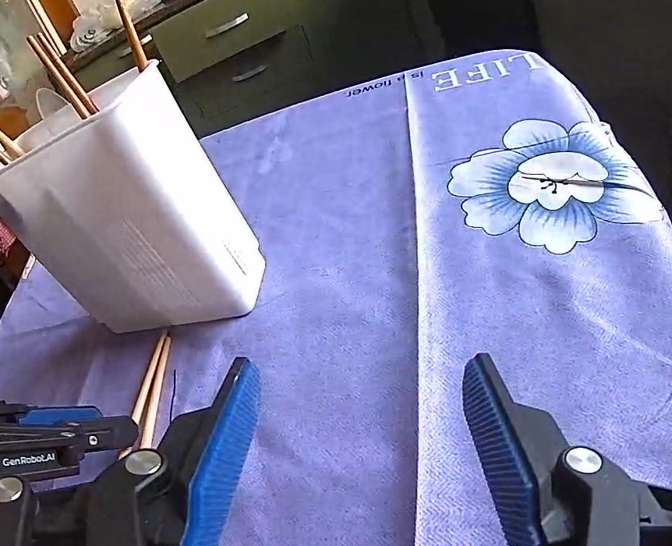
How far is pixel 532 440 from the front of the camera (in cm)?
8.3

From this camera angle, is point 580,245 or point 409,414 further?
point 580,245

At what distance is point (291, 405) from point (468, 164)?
0.203 m

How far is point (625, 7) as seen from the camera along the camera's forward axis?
536 mm

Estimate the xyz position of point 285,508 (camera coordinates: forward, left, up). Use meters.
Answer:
(0.204, 0.024, -0.109)

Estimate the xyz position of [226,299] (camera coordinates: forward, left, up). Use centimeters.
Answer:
(28.9, 6.7, -1.7)

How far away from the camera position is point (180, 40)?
54.65 inches

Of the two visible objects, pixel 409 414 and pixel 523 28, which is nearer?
pixel 409 414

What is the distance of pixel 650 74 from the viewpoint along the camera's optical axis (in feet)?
1.858

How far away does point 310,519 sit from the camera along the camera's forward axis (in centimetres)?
19.5

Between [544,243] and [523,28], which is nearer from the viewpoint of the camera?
[544,243]

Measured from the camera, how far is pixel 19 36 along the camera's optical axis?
126.9cm

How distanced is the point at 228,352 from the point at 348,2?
157.9cm

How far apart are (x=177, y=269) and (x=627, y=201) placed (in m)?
0.269

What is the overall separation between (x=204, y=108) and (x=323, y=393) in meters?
1.646

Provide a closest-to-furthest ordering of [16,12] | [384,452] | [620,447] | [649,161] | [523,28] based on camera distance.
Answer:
[620,447] → [384,452] → [649,161] → [523,28] → [16,12]

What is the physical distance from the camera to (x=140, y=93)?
0.211 m

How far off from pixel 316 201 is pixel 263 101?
1490 mm

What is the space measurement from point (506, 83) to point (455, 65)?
78mm

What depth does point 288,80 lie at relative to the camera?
5.473 ft

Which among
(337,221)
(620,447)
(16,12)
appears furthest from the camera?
(16,12)

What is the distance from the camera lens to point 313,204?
35.8 centimetres

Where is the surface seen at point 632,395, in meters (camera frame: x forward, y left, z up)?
(0.176, -0.128, -0.055)
